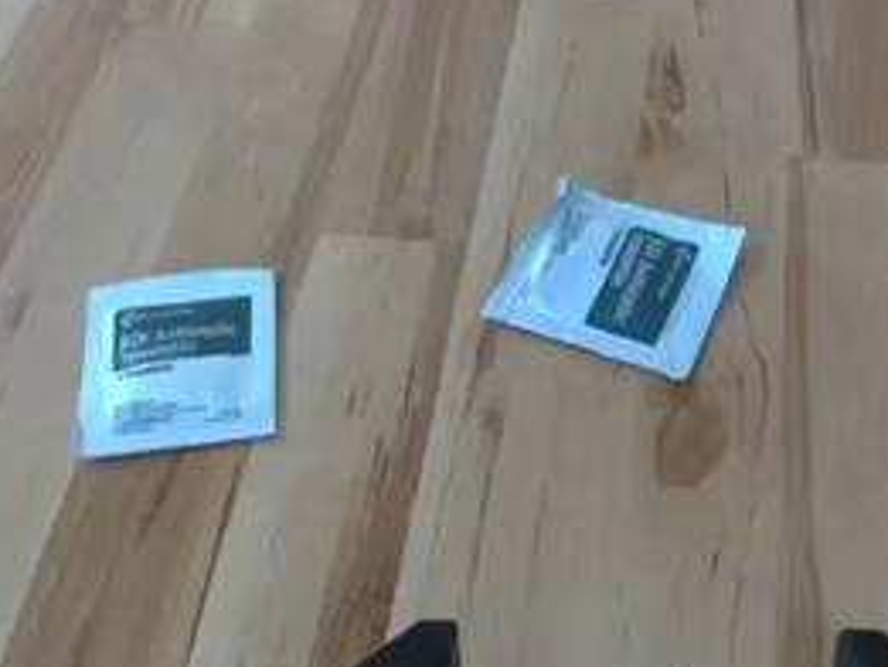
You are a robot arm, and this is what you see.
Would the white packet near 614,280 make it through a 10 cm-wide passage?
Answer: Yep.
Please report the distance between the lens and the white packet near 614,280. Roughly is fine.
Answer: 30 cm.
